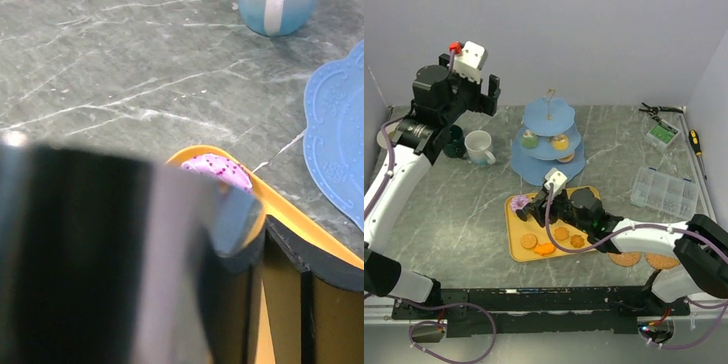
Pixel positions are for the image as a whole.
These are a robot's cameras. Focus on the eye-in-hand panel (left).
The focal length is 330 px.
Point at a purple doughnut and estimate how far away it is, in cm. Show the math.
Pixel: (218, 168)
Opposite edges: (191, 158), (250, 179)
Apparent span = sqrt((250 - 191)**2 + (179 - 158)**2) = 63 px
Physical span ~ 5.0 cm
Depth = focal length * physical span / apparent span = 330 * 5.0 / 63 = 26.2 cm
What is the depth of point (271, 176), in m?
0.293
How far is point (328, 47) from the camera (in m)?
0.362
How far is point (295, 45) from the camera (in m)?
0.364
